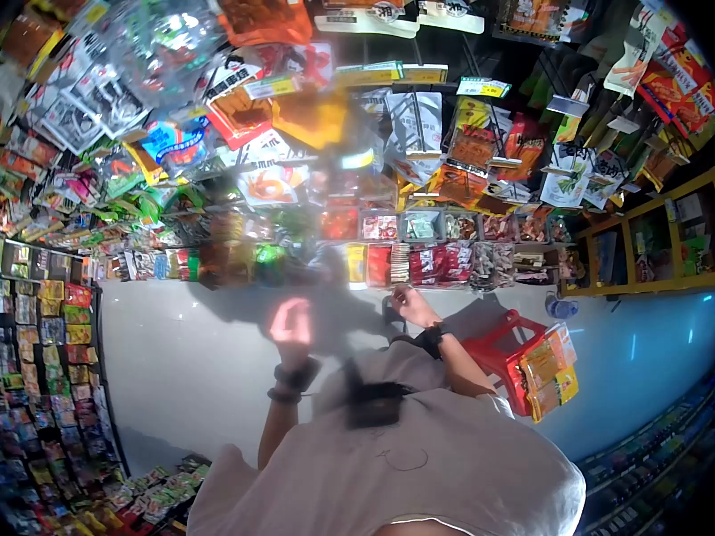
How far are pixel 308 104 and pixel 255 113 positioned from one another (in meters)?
0.171

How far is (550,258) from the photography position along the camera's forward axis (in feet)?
4.411

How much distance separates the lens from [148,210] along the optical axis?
930 mm

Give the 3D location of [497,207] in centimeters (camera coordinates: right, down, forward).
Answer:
(57.9, -24.6, 101.1)

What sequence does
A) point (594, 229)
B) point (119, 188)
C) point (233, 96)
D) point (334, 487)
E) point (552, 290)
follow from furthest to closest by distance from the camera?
point (552, 290)
point (594, 229)
point (119, 188)
point (233, 96)
point (334, 487)

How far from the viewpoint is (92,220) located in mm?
1055

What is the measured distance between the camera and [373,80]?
34.6 cm

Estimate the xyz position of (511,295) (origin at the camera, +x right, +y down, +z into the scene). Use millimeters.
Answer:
(869, 155, 1369)

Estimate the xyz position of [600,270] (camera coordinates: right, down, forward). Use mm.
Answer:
(1213, 10, 961)

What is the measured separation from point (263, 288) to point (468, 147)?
1.154 metres

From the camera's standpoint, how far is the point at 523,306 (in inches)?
54.19

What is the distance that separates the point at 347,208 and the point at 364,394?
1.008 metres

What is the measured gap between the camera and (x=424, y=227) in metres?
1.274

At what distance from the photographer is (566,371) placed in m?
0.814

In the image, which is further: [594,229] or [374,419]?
[594,229]

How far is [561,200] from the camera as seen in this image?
74.6 centimetres

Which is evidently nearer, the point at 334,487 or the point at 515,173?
the point at 334,487

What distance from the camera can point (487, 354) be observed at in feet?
4.175

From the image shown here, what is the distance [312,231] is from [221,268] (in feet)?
1.858

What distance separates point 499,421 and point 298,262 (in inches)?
44.71

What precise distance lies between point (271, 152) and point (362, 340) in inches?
35.72

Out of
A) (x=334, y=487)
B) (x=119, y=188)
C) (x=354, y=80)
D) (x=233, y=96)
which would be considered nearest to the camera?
(x=334, y=487)

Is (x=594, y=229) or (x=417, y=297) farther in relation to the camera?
(x=594, y=229)
